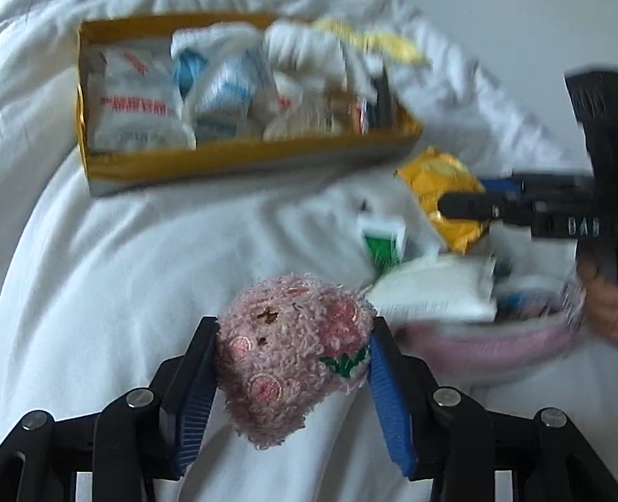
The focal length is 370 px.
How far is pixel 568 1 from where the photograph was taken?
0.997 metres

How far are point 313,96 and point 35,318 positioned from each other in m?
0.257

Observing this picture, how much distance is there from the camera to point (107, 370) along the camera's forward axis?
5.06 inches

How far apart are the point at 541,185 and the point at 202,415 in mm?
274

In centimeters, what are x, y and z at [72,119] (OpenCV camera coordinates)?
(-18.4, -10.1, 23.4)

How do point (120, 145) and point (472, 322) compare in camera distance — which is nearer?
point (472, 322)

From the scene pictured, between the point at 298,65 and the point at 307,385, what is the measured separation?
270 mm

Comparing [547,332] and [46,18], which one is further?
[46,18]

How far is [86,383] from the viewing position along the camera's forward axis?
4.86 inches

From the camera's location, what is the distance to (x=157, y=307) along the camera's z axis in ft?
0.497

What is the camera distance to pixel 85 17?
26.8cm

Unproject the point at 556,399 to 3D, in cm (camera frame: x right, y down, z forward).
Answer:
(18.7, 11.4, 21.8)

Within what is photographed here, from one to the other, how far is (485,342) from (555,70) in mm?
1646

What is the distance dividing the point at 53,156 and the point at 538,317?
325 millimetres

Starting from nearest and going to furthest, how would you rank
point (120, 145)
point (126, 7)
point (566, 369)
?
1. point (120, 145)
2. point (566, 369)
3. point (126, 7)

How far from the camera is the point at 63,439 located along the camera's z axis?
0.198 feet

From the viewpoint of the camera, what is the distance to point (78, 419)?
0.069 m

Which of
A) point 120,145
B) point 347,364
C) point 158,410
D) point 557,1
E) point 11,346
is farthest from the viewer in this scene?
point 557,1

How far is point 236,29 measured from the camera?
26.6 centimetres

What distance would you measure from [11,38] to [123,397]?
1.620 ft

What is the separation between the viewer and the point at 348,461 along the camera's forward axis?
0.471 feet

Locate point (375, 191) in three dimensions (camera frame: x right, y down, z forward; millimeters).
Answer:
(50, -44, 274)

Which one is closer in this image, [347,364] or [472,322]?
[347,364]
